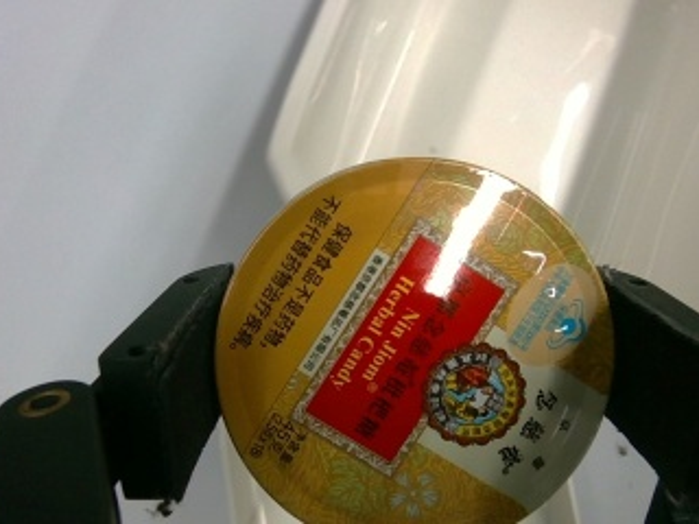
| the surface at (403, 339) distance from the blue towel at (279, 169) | Not in view |
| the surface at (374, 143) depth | 11.2 inches |
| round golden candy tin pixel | (416, 341) |
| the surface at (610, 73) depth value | 11.3 inches |
